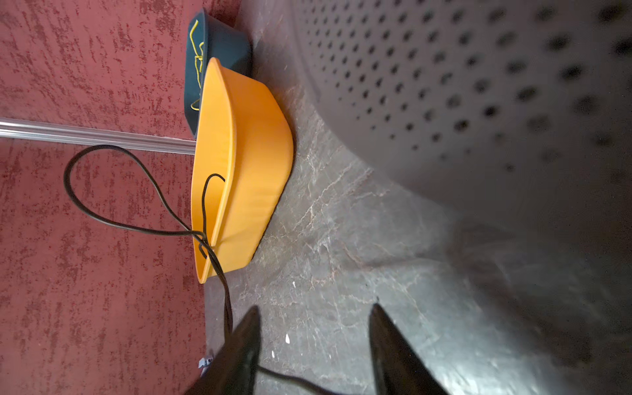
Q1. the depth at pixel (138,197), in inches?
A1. 26.3 inches

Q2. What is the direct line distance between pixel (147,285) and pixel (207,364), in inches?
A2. 10.9 inches

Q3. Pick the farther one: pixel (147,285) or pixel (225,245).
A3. pixel (147,285)

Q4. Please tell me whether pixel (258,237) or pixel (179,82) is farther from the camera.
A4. pixel (179,82)

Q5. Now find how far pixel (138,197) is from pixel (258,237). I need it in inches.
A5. 24.0 inches

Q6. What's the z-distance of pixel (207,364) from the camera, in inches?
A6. 20.0 inches

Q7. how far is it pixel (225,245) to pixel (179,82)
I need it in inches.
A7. 18.9 inches

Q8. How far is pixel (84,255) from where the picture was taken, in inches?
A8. 22.4 inches

